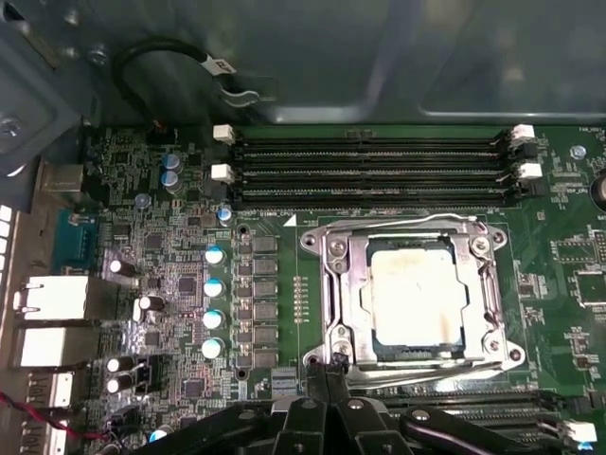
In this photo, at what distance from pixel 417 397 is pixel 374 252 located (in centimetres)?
6.8

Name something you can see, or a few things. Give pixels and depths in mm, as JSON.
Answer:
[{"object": "green motherboard", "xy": [162, 284], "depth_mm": 178}, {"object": "silvery square cpu", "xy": [415, 290], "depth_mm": 173}]

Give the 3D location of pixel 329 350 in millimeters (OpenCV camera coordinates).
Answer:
(13, 53, 170)

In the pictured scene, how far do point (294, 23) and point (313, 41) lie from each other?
0.012 meters

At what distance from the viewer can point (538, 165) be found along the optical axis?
180mm

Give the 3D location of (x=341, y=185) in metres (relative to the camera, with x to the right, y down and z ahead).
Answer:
(0.020, -0.024, 0.191)

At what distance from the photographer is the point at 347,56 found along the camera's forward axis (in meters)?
0.156

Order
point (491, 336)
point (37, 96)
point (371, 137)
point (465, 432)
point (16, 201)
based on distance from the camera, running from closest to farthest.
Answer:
point (465, 432) < point (37, 96) < point (16, 201) < point (491, 336) < point (371, 137)

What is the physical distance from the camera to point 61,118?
13.6cm

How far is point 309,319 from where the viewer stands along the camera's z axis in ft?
0.578

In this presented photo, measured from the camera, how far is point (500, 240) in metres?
0.189

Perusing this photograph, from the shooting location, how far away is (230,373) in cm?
16.9

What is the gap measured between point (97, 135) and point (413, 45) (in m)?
0.160

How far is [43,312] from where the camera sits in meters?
0.144

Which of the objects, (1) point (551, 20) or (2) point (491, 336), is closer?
(1) point (551, 20)

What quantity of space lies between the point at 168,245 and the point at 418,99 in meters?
0.142

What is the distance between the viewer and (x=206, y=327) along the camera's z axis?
0.173 m

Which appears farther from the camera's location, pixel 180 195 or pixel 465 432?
pixel 180 195
